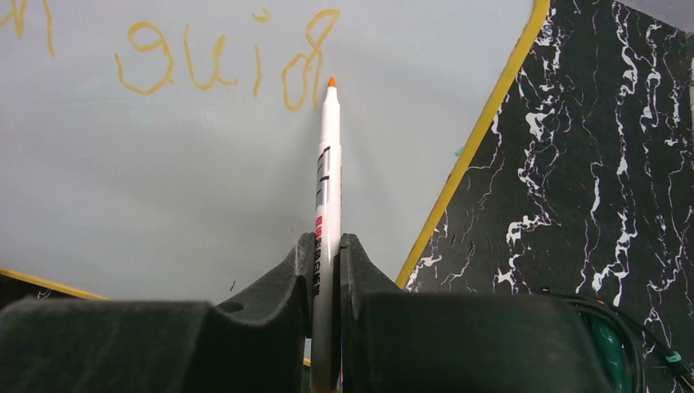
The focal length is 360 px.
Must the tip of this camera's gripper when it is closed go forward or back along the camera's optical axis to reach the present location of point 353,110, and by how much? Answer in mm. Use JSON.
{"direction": "forward", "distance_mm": 23}

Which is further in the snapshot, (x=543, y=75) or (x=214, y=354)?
(x=543, y=75)

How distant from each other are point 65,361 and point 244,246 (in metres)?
0.19

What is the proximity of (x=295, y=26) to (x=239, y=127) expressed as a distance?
0.06 meters

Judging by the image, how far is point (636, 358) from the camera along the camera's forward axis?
0.32 meters

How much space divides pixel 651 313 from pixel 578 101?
266mm

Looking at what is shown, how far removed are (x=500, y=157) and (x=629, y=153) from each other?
0.626ft

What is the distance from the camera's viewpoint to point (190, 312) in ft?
0.11

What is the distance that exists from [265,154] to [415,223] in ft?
0.30

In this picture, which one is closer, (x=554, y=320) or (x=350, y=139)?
(x=554, y=320)

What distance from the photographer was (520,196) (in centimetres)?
39.5

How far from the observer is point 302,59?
163 mm

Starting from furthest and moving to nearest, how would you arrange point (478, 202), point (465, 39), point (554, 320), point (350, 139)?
point (478, 202), point (350, 139), point (465, 39), point (554, 320)

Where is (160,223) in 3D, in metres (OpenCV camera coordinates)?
(-0.114, 0.014, 0.215)

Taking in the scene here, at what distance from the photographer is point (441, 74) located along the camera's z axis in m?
0.16

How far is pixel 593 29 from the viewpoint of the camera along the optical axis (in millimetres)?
514

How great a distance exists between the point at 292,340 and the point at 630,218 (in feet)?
1.60

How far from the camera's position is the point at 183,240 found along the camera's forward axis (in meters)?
0.22

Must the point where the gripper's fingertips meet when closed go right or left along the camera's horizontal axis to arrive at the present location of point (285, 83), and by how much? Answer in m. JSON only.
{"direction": "left", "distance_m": 0.022}

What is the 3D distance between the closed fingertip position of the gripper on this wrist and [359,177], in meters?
0.05

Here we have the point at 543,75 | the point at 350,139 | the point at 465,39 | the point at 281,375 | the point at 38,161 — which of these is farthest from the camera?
the point at 543,75

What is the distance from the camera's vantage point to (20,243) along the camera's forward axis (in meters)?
0.23

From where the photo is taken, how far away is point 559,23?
19.76 inches

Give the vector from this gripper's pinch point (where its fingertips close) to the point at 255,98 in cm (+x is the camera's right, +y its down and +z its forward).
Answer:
(-3.7, -6.7, 2.4)

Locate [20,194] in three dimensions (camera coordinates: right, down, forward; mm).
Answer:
(-199, -4, 213)

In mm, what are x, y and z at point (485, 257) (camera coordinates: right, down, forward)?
(142, 58, 363)

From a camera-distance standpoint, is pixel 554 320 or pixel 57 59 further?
pixel 57 59
